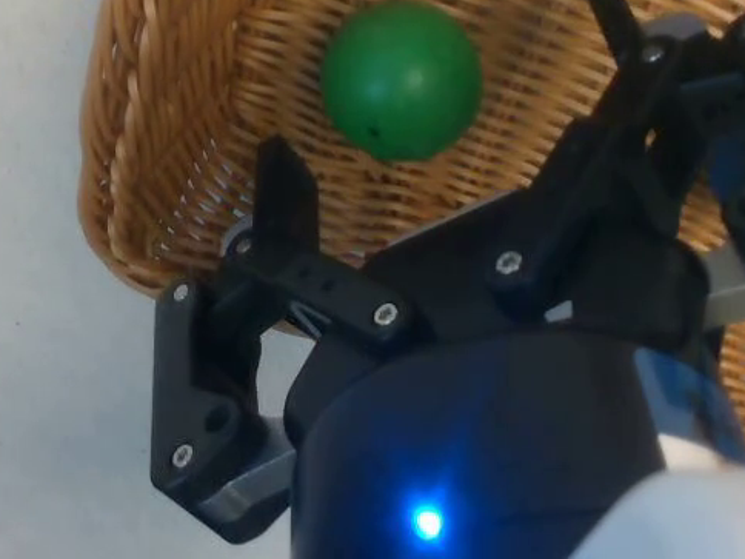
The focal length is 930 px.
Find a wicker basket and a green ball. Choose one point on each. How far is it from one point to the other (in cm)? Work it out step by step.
Wicker basket: pixel (176, 53), depth: about 24.3 cm
Green ball: pixel (404, 79), depth: about 24.8 cm
Gap across the image: about 6.0 cm
Depth gap = 24.8 - 24.3 = 0.5 cm
Distance = sqrt(gap across the image^2 + depth gap^2) = sqrt(6.0^2 + 0.5^2) = 6.0 cm
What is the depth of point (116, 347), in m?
0.378
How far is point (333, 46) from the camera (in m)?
0.261
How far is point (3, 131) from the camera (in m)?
0.315
